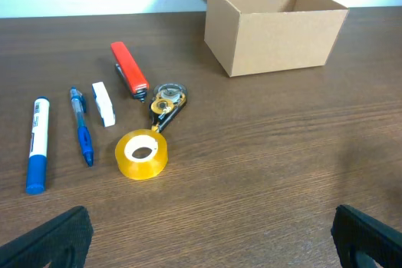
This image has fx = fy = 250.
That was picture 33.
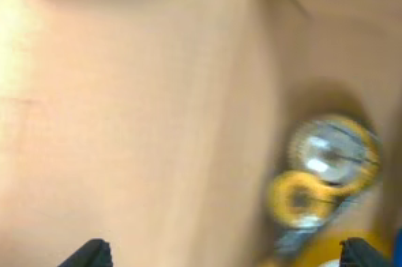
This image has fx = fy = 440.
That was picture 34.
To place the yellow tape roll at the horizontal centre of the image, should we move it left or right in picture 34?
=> left
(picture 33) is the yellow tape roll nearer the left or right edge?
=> left
